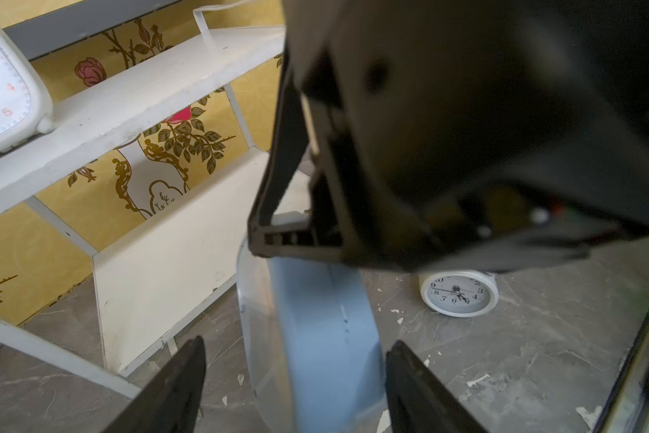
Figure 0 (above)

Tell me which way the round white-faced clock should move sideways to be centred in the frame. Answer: Left.
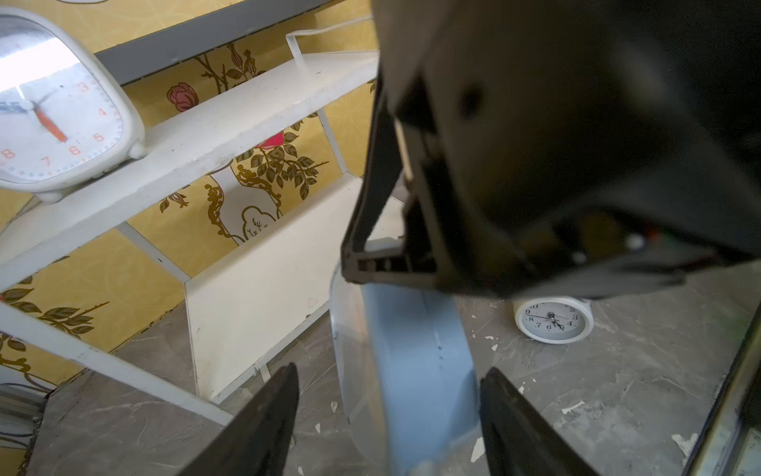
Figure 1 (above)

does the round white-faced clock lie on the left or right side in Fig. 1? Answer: Right.
